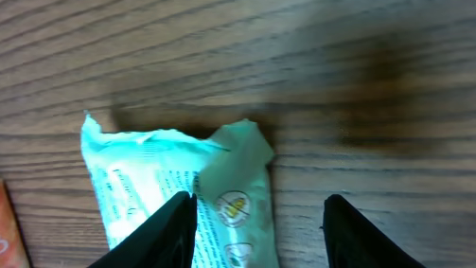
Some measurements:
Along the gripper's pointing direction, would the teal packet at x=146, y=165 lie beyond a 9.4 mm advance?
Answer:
Yes
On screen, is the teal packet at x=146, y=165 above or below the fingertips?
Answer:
Above
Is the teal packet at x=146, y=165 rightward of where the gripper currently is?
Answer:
No
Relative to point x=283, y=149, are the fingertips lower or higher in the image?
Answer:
Lower
